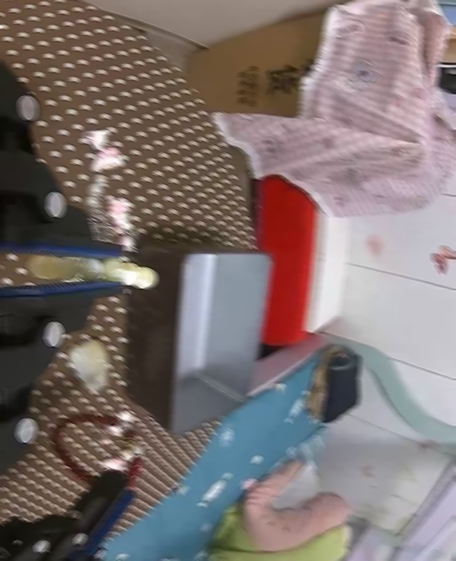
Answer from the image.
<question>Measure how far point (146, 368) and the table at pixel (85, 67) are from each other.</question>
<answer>Measured in 3D, the distance from point (146, 368) to the table at pixel (85, 67) is 236 millimeters.</answer>
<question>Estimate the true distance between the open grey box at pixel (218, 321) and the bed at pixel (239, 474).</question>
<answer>The estimated distance from the bed at pixel (239, 474) to the open grey box at pixel (218, 321) is 1086 millimeters.</answer>
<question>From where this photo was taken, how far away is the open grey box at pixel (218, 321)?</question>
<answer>From the viewpoint of this photo, the open grey box at pixel (218, 321) is 309 millimeters away.</answer>
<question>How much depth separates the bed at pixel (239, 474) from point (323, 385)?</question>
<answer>Compared with the bed at pixel (239, 474), point (323, 385) is farther from the lens by 239 millimeters.</answer>
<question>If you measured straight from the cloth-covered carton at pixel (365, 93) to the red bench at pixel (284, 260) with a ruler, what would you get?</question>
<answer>Measured in 3D, the distance from the cloth-covered carton at pixel (365, 93) to the red bench at pixel (284, 260) is 807 millimeters.</answer>
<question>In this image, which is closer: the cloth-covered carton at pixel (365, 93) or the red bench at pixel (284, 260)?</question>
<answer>Of the cloth-covered carton at pixel (365, 93) and the red bench at pixel (284, 260), the lower depth value goes to the cloth-covered carton.</answer>
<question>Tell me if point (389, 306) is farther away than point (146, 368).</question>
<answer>yep</answer>
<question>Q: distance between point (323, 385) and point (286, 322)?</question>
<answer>The estimated distance from point (286, 322) to point (323, 385) is 347 millimeters.</answer>
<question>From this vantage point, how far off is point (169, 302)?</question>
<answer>The distance between the lens and point (169, 302) is 209 millimeters.</answer>
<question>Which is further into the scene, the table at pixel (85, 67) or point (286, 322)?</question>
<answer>Comparing the table at pixel (85, 67) with point (286, 322), the object at greater depth is point (286, 322).</answer>
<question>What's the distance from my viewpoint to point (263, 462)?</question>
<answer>Seen from the camera, point (263, 462) lies at a depth of 1236 millimeters.</answer>
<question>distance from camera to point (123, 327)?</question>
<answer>Relative to the camera, point (123, 327) sits at a depth of 248 millimeters.</answer>
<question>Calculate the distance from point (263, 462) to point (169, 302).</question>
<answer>A straight line from point (263, 462) to point (169, 302) would be 1319 millimeters long.</answer>
